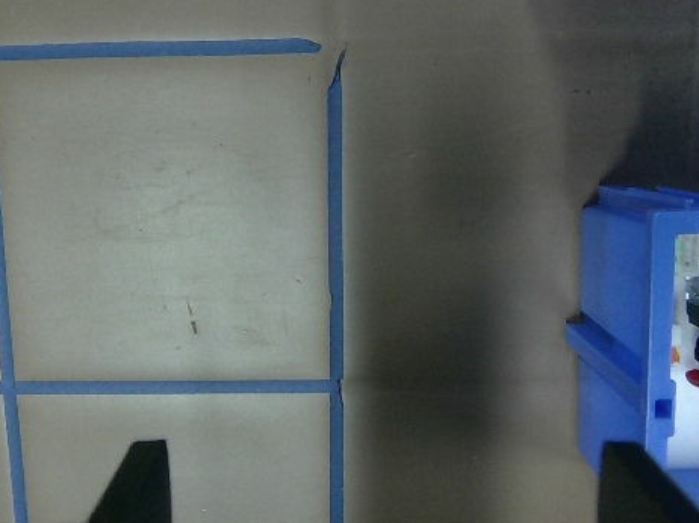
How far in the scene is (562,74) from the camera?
18.03 inches

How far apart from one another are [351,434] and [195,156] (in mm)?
225

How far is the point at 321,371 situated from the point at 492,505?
0.521 feet

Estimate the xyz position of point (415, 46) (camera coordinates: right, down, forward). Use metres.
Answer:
(0.043, -0.140, 0.453)

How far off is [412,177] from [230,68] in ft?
0.462

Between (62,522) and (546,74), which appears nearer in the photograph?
(546,74)

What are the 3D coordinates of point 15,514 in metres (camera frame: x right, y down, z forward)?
(-0.249, 0.189, 0.518)

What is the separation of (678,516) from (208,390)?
416mm

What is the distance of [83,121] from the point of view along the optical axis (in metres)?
0.460

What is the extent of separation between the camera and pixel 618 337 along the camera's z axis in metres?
0.424

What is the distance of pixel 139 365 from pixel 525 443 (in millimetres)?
280

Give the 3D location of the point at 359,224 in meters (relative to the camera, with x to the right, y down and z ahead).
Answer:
(0.007, -0.025, 0.476)

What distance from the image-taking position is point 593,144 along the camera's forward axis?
0.467 metres

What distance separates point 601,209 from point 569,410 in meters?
0.150

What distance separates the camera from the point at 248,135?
0.463 metres

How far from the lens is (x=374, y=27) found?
1.478ft

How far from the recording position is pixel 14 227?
0.474 meters

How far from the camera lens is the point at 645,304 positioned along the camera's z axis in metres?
0.369

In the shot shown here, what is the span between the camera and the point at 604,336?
44.9 cm

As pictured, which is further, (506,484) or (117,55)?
(506,484)
